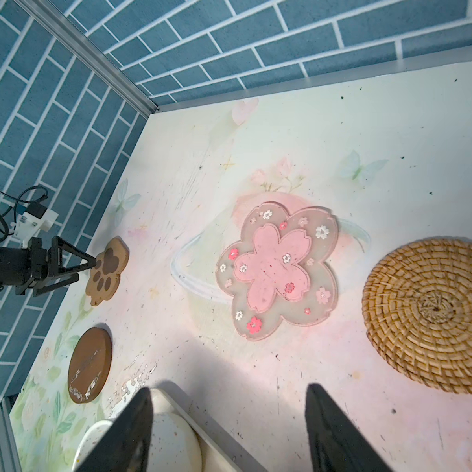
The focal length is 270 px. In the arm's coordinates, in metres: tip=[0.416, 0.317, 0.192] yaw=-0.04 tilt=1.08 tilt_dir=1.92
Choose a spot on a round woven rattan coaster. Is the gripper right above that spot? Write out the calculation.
Round woven rattan coaster: at (454, 314)
Going straight down, the gripper lands at: (346, 399)
Error right in the picture ≈ 0.089 m
Error up in the picture ≈ 0.053 m
Picture right, in the arm's axes = (cos(yaw), sin(yaw)) = (cos(-0.04), sin(-0.04)) = (0.999, -0.040)
Picture up, in the arm's axes = (-sin(yaw), cos(yaw)) = (0.040, 0.999)
Move = error right * picture right + error up * picture up = 0.089 * (0.999, -0.040) + 0.053 * (0.040, 0.999) = (0.091, 0.049) m
Goal = tip + move = (0.416, 0.317) + (0.091, 0.049) = (0.507, 0.366) m
Distance to move = sqrt(0.091^2 + 0.049^2) = 0.103 m
Lined up (within 0.02 m)? 0.103 >= 0.02, so no
